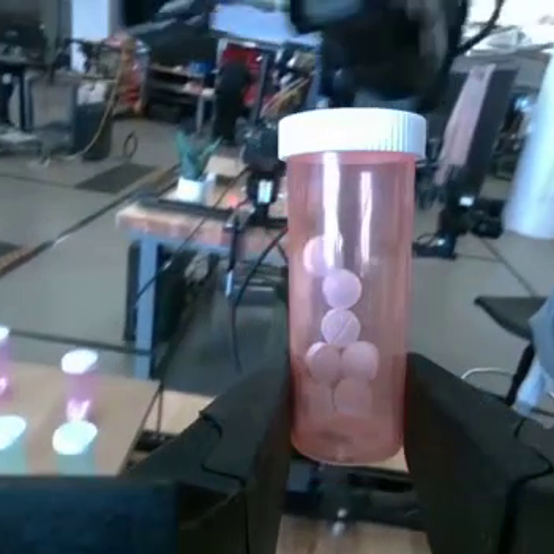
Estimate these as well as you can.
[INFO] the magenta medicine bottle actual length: 6.5 cm.
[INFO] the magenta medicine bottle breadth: 2.3 cm.
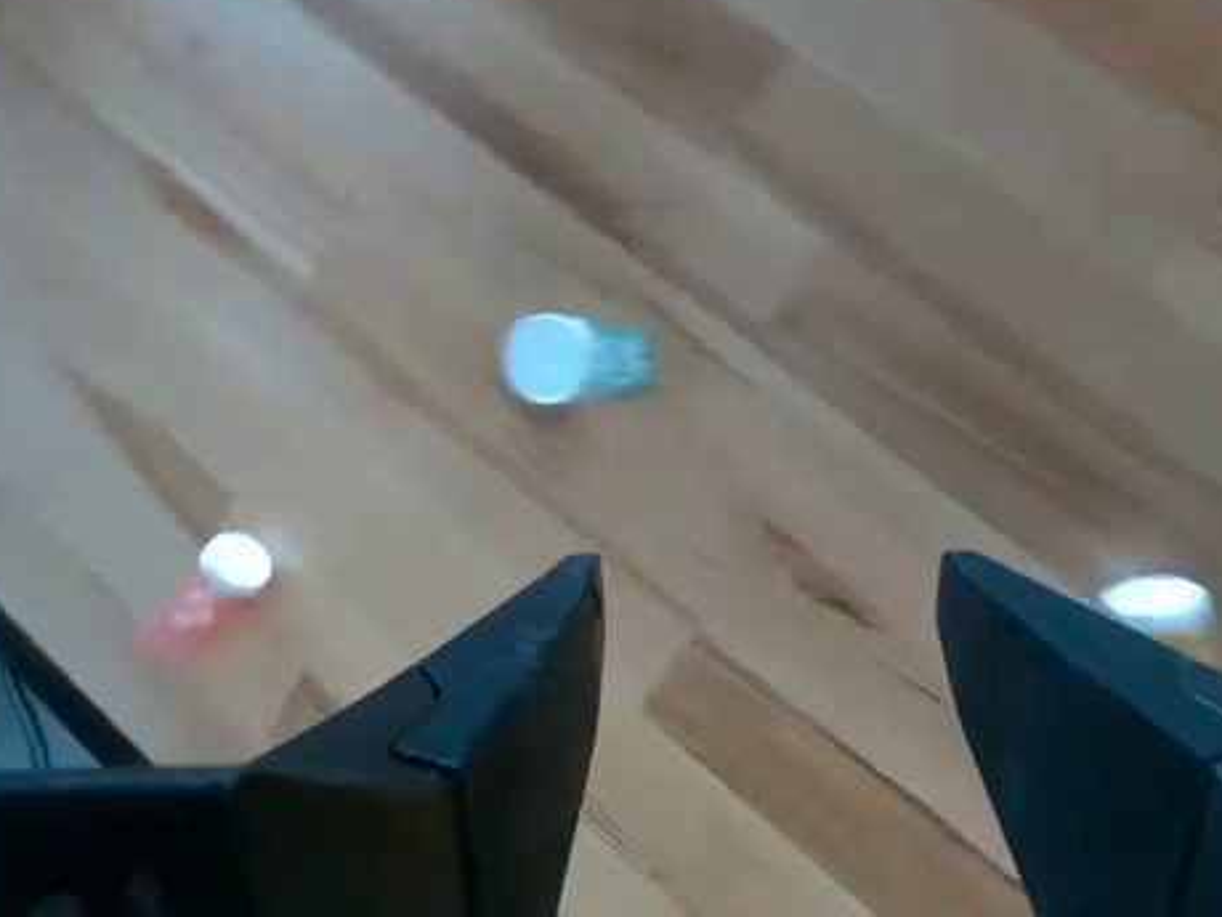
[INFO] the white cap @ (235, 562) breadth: 2.7 cm.
